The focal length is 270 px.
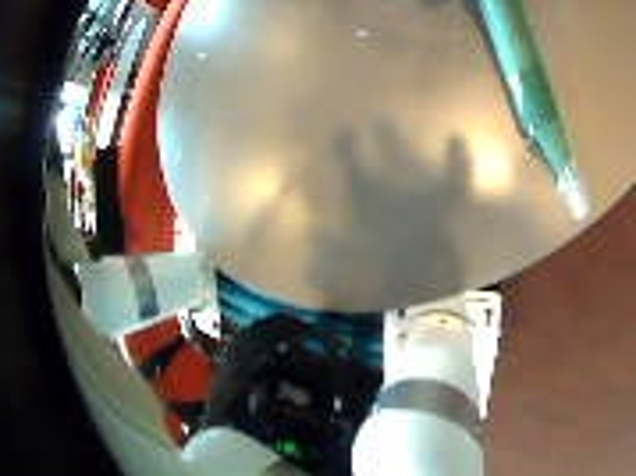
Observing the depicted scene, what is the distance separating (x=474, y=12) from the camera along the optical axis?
18.3cm

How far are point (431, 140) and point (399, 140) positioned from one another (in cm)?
3.0

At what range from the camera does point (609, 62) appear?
0.11 m

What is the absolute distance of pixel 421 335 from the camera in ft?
0.96

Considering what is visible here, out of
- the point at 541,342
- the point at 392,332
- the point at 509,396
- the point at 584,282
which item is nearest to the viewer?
the point at 392,332

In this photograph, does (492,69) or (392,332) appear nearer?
(492,69)

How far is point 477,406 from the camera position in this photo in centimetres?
18.9

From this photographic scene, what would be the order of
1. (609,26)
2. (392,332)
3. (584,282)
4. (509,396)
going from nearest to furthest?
1. (609,26)
2. (392,332)
3. (584,282)
4. (509,396)

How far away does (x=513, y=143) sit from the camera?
177mm

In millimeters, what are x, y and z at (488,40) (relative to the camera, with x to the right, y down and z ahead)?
(127, -188, 178)

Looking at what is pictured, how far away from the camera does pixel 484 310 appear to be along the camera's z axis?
0.28 m

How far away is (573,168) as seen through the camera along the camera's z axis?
0.14m

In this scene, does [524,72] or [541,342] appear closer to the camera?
[524,72]

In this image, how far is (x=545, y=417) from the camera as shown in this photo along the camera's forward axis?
81.0 centimetres

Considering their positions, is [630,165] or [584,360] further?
[584,360]

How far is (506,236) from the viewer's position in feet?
0.63

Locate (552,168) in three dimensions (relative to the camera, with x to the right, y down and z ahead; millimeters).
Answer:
(179, -57, 153)

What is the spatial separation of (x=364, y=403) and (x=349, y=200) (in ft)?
1.01

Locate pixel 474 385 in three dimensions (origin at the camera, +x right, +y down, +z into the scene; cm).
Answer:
(12.3, 14.7, 21.5)

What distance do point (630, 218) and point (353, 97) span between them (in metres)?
1.06

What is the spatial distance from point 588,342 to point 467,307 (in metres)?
0.96

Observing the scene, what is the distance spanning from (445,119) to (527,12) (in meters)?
0.14

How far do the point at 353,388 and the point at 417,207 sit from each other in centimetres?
30.8
